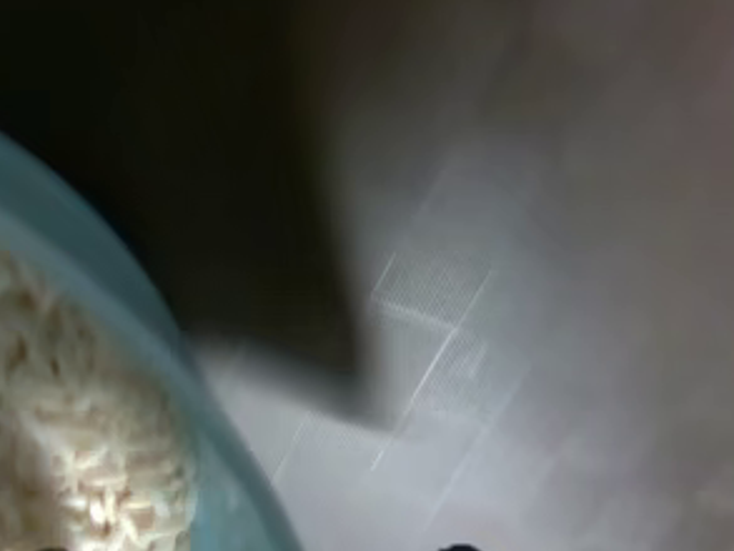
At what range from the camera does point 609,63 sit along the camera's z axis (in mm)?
97

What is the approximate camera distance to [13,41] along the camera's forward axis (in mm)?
82

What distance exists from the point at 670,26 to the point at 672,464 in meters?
0.064

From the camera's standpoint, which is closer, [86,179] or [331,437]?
[86,179]

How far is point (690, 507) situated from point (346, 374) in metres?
0.060

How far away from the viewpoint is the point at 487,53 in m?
0.094

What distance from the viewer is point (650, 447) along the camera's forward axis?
0.123 metres

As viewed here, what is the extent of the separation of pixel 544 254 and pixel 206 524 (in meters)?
0.054

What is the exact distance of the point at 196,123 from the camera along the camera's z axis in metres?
0.090

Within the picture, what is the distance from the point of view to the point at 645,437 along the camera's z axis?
4.81 inches

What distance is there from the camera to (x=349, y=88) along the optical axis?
0.302ft

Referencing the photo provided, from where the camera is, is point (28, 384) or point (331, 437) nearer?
point (28, 384)

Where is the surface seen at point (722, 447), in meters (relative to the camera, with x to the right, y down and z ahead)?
(0.051, 0.025, 0.126)

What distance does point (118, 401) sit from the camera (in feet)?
0.288

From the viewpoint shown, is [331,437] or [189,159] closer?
[189,159]

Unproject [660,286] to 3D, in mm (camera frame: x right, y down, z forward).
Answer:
(37, 2, 112)

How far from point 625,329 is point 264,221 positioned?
0.051m

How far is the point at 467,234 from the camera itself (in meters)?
0.103

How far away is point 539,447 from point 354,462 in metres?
0.027

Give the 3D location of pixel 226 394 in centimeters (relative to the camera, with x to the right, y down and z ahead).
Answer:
(-1.9, 1.6, 10.5)
